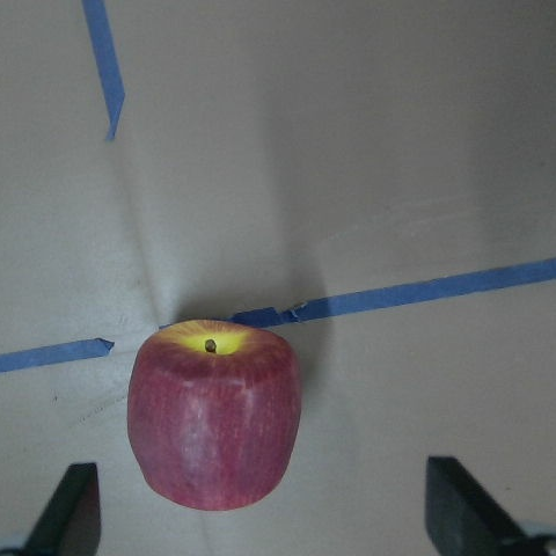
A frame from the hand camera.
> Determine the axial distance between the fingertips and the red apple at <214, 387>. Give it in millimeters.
The red apple at <214, 387> is 43 mm ahead.
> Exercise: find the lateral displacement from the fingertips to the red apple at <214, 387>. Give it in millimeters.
Around 14 mm left.
